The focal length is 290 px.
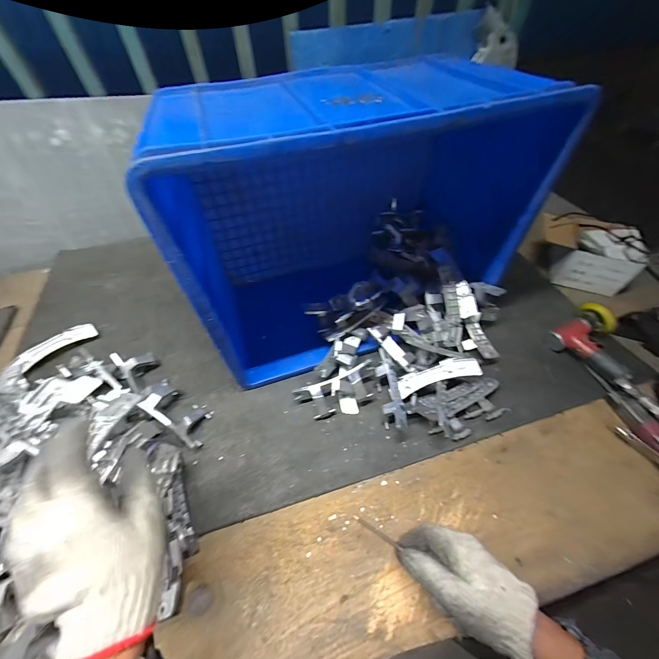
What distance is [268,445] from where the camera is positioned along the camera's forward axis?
0.498m

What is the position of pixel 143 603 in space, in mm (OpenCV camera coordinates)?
(-147, 216, 231)

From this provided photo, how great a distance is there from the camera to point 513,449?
472 millimetres

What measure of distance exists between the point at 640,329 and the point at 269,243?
2.603 ft

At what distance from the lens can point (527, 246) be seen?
77.9 cm

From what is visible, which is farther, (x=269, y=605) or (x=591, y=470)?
(x=591, y=470)

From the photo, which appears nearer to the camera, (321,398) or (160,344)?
(321,398)

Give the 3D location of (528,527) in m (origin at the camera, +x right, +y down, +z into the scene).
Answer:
(0.280, 0.278, 0.411)

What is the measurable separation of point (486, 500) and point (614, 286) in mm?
552

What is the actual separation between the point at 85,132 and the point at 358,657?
1.082m

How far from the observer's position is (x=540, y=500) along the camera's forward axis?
430 millimetres

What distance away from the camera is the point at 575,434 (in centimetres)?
47.6

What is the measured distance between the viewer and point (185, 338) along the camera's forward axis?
25.50 inches

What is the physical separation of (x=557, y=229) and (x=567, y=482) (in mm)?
549

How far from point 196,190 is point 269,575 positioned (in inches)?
24.50

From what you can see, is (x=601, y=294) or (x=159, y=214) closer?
(x=159, y=214)

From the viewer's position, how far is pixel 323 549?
15.92 inches

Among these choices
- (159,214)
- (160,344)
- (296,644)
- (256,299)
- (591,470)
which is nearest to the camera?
(159,214)

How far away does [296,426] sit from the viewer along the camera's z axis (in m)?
0.515

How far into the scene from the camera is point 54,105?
62.8cm

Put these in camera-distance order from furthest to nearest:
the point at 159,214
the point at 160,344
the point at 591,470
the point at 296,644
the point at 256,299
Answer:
1. the point at 256,299
2. the point at 160,344
3. the point at 591,470
4. the point at 296,644
5. the point at 159,214

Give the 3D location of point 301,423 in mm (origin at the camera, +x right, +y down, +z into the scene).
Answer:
(-50, 167, 518)

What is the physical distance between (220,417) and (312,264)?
0.420 metres
